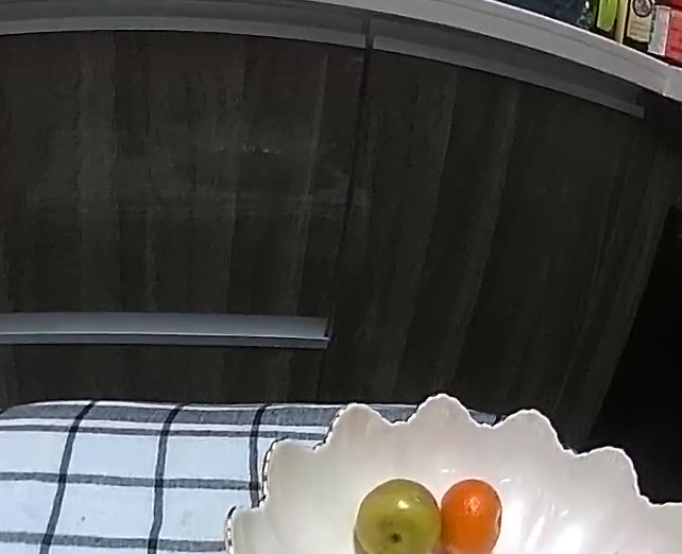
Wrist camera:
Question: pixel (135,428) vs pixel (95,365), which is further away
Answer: pixel (95,365)

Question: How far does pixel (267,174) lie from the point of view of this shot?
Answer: 660mm

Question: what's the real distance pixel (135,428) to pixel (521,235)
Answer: 516mm

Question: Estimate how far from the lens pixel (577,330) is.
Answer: 840mm

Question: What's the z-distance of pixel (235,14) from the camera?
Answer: 588mm

